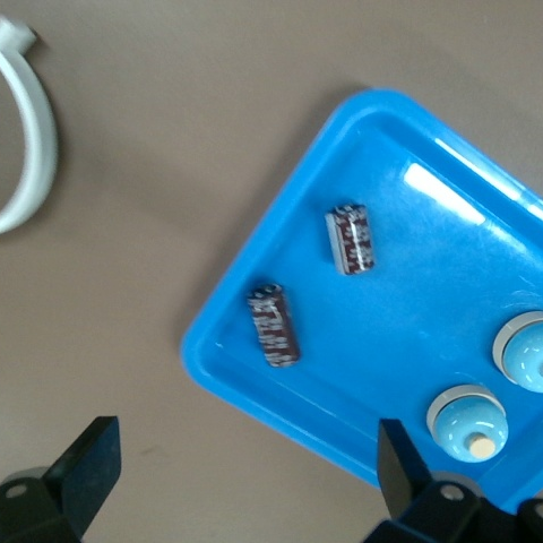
Prompt: Which way should you move, and how far in each direction, so you point directly at the tray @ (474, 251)?
1) 0.164 m right and 0.066 m down
2) 0.164 m left and 0.066 m down
3) 0.164 m left and 0.066 m up
4) 0.164 m right and 0.066 m up
Response: 4) 0.164 m right and 0.066 m up

Prompt: Vertical offset of the capacitor @ (266, 300) w.r.t. gripper axis, end-effector frame.
1) 0.030 m up
2) 0.030 m down
Response: 1) 0.030 m up

Prompt: What's the z-distance of the capacitor @ (266, 300) from the camera?
1) 0.329 m
2) 0.150 m
3) 0.222 m
Response: 1) 0.329 m

Prompt: How far ahead, along the approach direction, is the tray from the gripper fingers?
1) 0.389 m
2) 0.182 m
Response: 2) 0.182 m

Prompt: Which side of the fingers is the capacitor @ (266, 300) on, and how far over, in m?
Response: 0.003 m right.

